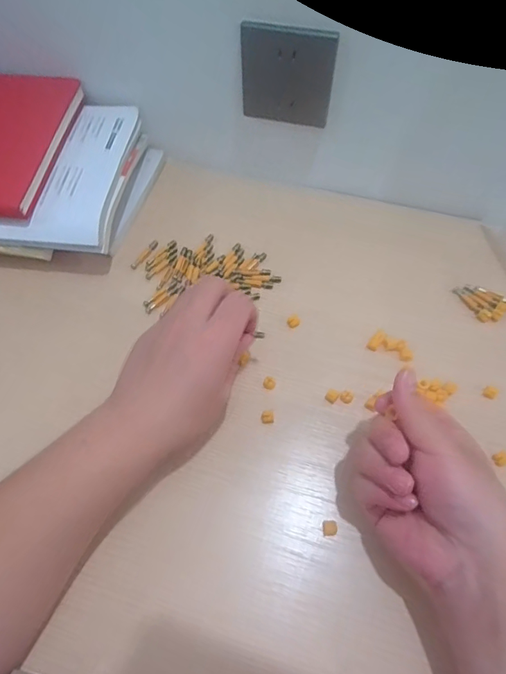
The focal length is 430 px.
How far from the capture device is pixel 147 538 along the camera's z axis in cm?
33.6

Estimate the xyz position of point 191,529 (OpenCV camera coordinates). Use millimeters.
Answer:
(-48, 152, 341)

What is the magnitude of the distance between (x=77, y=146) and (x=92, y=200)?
0.079m

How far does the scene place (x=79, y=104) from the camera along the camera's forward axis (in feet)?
1.553

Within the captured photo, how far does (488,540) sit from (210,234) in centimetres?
36.7

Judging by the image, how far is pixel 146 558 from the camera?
1.084ft

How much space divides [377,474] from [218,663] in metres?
0.174

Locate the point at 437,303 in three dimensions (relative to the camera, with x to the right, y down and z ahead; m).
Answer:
(0.180, -0.032, 0.422)

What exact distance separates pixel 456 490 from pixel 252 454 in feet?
0.532

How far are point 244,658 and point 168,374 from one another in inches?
8.10

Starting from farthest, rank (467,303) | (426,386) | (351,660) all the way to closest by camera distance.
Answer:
(467,303), (426,386), (351,660)

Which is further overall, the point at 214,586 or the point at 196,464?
the point at 196,464

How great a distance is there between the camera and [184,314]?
0.327 meters

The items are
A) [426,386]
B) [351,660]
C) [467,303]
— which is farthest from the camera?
[467,303]

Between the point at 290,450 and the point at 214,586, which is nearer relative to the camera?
the point at 214,586

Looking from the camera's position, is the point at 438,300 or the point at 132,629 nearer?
the point at 132,629

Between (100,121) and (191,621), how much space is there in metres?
0.480

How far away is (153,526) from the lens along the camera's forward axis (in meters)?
0.340

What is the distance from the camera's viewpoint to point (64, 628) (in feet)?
1.005

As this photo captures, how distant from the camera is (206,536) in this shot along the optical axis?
1.112ft

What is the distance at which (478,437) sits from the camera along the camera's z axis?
365 millimetres

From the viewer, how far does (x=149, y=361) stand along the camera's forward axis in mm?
322

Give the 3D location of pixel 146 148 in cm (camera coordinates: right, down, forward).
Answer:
(-12.5, -22.0, 50.6)
